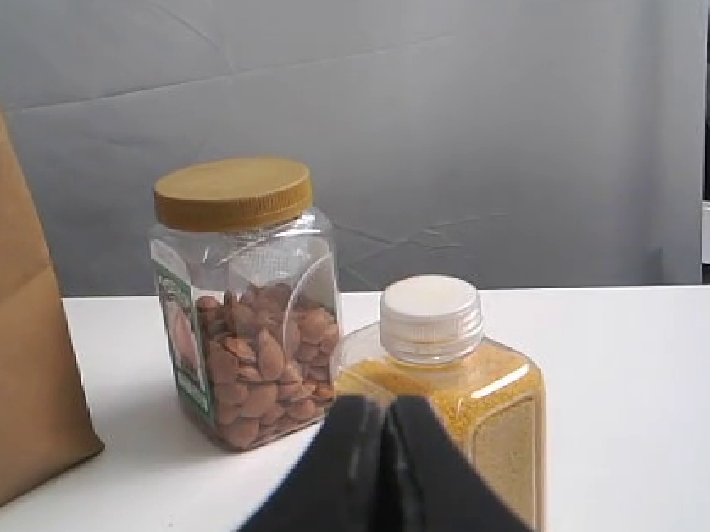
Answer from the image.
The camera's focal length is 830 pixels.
Which has the lower depth value, the point at x=273, y=459 or the point at x=295, y=58?
[A] the point at x=273, y=459 [B] the point at x=295, y=58
Answer: A
Which has the lower depth value, the point at x=207, y=478 or the point at x=517, y=236?
[A] the point at x=517, y=236 [B] the point at x=207, y=478
Answer: B
Which has the lower depth value, the point at x=317, y=497 or the point at x=541, y=343?
[A] the point at x=317, y=497 [B] the point at x=541, y=343
Answer: A
Tell me how far into the scene the point at x=217, y=2 sits, measured from the camera.
[A] 89.7 centimeters [B] 168.5 centimeters [C] 47.8 centimeters
Answer: A
In three-dimensional space, how far apart are the point at x=541, y=343 and the point at x=295, y=58?
[A] 24.8 centimeters [B] 83.6 centimeters [C] 45.5 centimeters
Answer: C
